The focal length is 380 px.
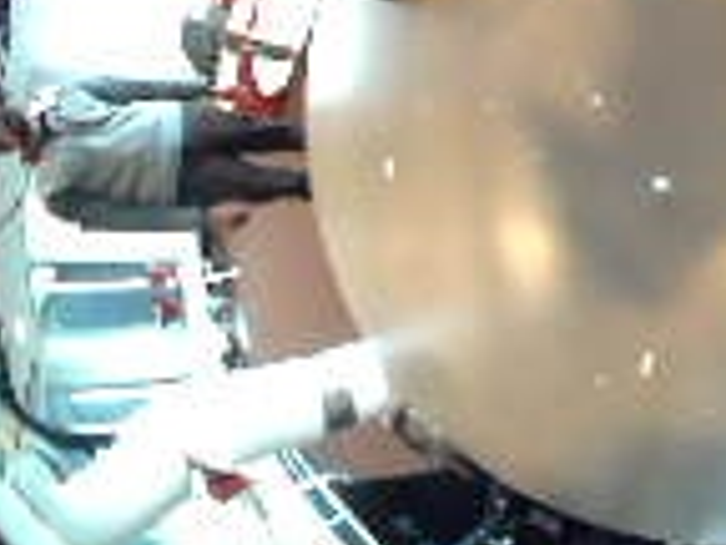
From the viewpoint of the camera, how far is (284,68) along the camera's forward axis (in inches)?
60.88

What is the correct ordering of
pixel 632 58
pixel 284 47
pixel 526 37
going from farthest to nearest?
pixel 284 47, pixel 526 37, pixel 632 58

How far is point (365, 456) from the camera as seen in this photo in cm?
260.1

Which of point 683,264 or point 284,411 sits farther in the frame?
point 284,411

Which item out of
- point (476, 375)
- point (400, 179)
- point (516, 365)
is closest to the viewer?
point (516, 365)

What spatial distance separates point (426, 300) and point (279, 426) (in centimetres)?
22.2

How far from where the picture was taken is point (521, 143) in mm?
246

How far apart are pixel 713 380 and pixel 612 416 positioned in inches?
3.17

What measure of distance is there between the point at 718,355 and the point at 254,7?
2.571 metres

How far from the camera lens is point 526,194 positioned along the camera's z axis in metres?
0.252

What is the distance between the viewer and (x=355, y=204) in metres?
0.477

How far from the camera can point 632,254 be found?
191 mm

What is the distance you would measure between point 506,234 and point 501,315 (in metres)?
0.068

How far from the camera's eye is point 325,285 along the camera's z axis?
2.493m

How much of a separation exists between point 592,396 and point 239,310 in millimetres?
4698

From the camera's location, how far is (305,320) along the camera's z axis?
2.918 metres

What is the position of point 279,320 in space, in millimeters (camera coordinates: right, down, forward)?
(-684, 398, 3400)

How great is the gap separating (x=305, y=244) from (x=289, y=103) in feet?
3.137

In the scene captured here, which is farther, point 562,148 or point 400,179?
point 400,179

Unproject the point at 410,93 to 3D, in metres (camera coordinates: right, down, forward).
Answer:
(0.038, -0.172, 0.353)

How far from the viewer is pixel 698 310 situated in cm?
16.3

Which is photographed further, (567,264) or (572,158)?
(567,264)

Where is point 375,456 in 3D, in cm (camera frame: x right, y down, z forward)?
(-0.7, 113.7, 246.6)
